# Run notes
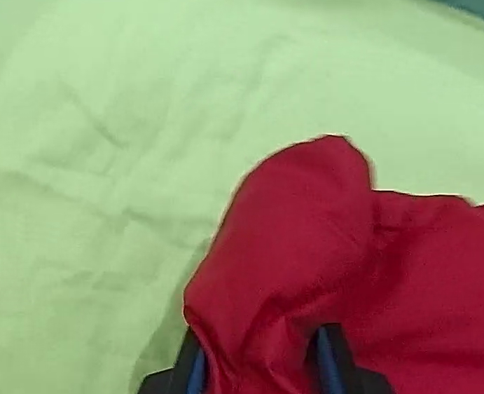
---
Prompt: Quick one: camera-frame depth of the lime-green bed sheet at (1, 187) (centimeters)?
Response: Its depth is about 19.3 cm.

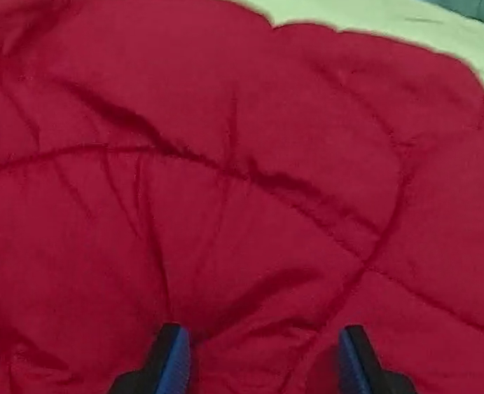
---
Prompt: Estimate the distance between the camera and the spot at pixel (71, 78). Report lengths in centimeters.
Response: Approximately 15.3 cm.

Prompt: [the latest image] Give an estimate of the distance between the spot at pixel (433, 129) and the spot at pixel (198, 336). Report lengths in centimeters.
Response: That's roughly 15.4 cm.

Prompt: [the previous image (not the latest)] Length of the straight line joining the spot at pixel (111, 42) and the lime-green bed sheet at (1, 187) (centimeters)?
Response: Roughly 11.8 cm.

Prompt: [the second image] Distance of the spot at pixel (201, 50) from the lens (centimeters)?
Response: Maybe 17.6 cm.

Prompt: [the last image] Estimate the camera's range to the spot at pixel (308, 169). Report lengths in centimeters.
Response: The depth is 16.1 cm.

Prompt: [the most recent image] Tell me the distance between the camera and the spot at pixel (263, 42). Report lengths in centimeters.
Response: Somewhere near 19.5 cm.

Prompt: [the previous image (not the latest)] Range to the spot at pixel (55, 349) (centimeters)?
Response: Looks like 15.4 cm.

